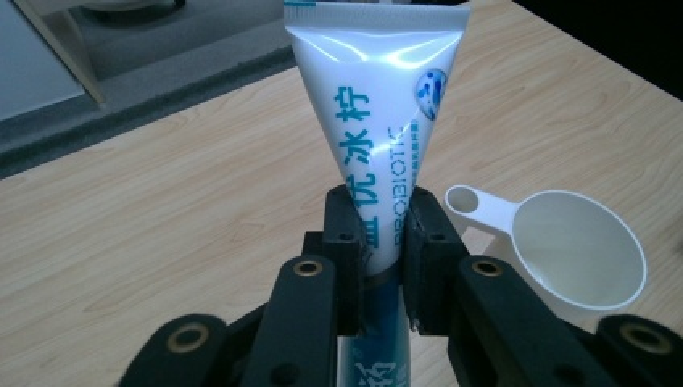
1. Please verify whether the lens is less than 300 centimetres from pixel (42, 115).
yes
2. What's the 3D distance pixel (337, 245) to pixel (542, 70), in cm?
47.1
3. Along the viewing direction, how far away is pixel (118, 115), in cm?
121.0
